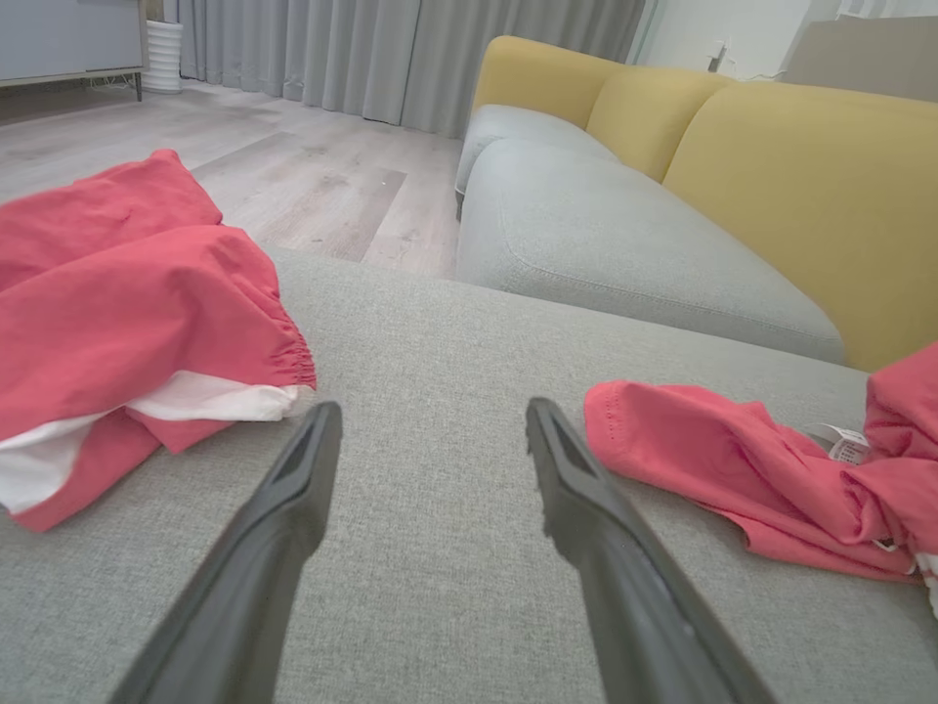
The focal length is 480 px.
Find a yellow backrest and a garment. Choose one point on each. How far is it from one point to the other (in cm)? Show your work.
Yellow backrest: at (884, 192), depth ≈ 74.7 cm
Garment: at (120, 343), depth ≈ 20.0 cm
Difference in the image plane ≈ 91.9 cm
Depth difference = 74.7 - 20.0 = 54.7 cm
Total distance = √(difference in the image plane² + depth difference²) = √(91.9² + 54.7²) = 106.9 cm
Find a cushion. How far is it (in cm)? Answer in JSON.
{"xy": [584, 238], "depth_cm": 72.9}
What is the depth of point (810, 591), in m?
0.227
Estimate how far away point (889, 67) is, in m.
1.133
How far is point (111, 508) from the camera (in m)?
0.201
